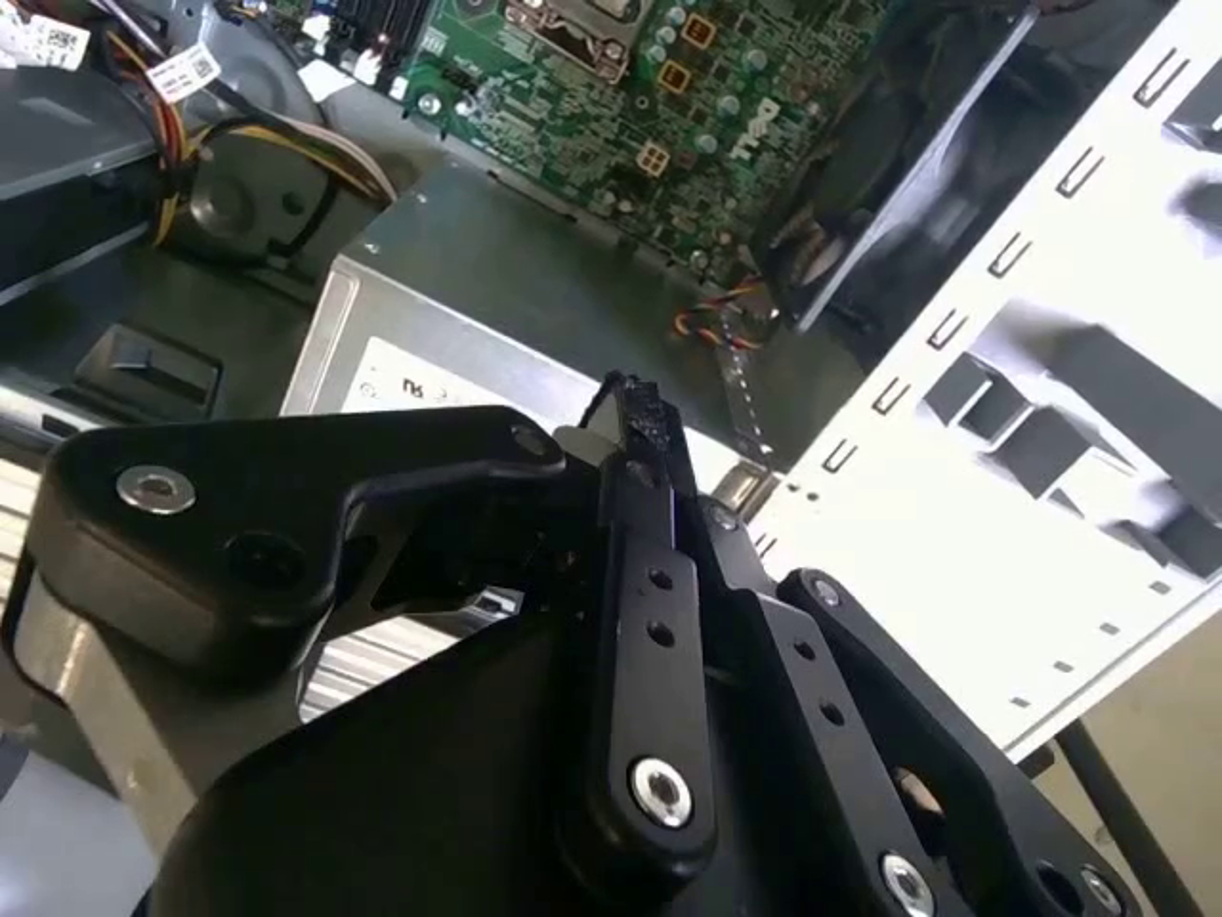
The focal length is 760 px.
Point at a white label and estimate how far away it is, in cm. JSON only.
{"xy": [188, 71], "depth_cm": 28.3}
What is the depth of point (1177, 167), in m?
0.33
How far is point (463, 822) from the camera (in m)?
0.06
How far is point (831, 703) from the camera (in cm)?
8.3
